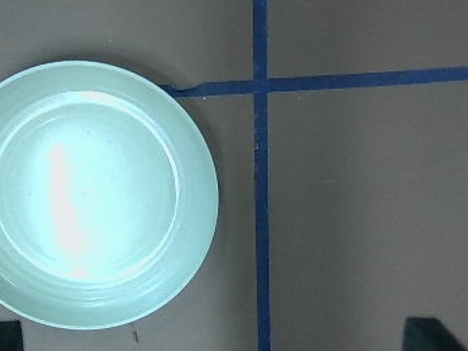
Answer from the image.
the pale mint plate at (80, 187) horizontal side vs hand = left
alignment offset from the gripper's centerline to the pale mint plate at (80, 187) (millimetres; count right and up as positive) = -83, -33
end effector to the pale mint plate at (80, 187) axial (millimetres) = 311
